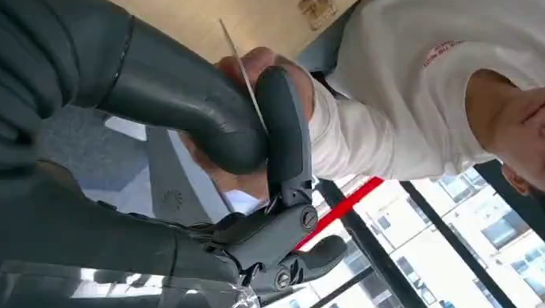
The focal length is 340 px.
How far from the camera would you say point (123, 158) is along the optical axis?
1839mm

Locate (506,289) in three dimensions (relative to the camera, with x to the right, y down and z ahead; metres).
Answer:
(1.905, 1.105, 2.695)

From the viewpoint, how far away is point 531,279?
103.66 inches

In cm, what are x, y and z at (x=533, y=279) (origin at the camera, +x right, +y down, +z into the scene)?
(207.6, 99.8, 262.5)

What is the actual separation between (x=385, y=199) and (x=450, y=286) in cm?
99.2

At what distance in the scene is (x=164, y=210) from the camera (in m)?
1.35

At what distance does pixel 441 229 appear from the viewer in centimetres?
313.9

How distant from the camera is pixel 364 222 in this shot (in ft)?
11.51

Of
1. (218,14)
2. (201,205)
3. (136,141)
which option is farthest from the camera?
(136,141)

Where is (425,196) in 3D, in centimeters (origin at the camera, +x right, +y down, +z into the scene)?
(149.9, 41.9, 329.7)

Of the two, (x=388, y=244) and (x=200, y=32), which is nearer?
(x=200, y=32)

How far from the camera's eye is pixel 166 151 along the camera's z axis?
1.41 m

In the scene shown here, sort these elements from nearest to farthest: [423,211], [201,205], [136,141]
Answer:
[201,205] → [136,141] → [423,211]

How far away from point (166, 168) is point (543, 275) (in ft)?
9.74

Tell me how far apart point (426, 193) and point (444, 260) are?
2.110ft

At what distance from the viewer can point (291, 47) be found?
60.3 cm

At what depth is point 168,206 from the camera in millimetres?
1353

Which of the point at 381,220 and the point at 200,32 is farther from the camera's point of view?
the point at 381,220

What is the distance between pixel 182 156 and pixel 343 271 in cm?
268.5

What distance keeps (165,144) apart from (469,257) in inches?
111.28

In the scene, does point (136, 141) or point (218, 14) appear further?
point (136, 141)

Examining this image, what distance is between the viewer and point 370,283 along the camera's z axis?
3.39 meters

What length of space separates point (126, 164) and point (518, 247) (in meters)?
3.02
